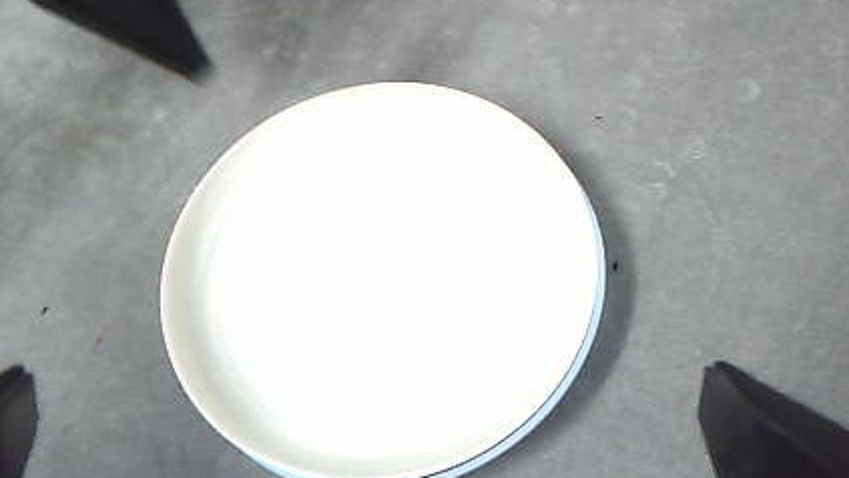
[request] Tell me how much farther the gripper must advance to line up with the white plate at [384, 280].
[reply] 0.288 metres
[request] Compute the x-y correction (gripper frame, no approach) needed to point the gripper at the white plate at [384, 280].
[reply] right: 0.008 metres and down: 0.134 metres
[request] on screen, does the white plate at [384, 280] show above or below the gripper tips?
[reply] above
